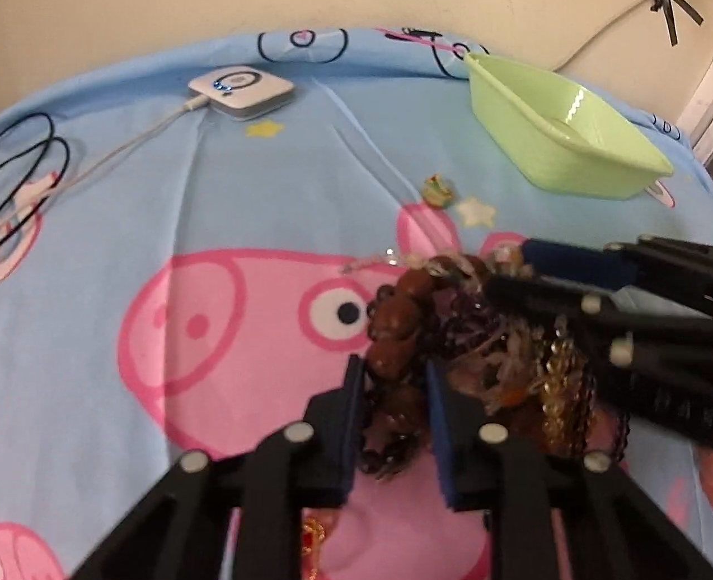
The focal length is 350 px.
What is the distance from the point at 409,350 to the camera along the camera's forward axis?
114mm

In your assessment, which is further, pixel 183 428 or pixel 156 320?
pixel 156 320

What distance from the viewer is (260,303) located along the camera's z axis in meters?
0.145

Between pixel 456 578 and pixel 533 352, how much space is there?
0.310 feet

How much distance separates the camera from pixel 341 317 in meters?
0.145

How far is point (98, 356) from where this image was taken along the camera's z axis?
0.121 m

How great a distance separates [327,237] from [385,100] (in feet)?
0.526

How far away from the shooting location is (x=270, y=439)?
7.5 cm

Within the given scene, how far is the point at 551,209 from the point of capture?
205mm

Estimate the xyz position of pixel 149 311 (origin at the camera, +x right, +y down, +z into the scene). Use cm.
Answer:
(-9.4, 1.0, 13.6)

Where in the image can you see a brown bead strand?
(397,325)

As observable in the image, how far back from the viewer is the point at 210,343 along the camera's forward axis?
133mm

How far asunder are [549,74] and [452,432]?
370 mm

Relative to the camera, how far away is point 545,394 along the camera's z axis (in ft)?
0.371

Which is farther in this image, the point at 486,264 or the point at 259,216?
the point at 259,216

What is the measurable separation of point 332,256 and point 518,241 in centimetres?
10.7

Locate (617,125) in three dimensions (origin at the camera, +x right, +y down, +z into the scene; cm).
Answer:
(25.9, -16.9, 24.7)

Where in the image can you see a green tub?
(562,129)

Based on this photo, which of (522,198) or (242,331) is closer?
(242,331)
